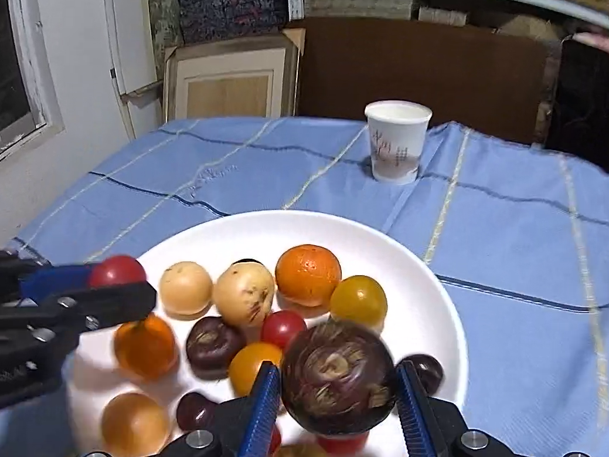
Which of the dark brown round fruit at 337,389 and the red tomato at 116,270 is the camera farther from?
The red tomato.
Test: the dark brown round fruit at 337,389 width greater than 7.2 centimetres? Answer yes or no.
No.
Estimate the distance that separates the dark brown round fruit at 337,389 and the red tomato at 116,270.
11.8 centimetres.
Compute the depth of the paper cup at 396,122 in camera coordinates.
34.4 centimetres.
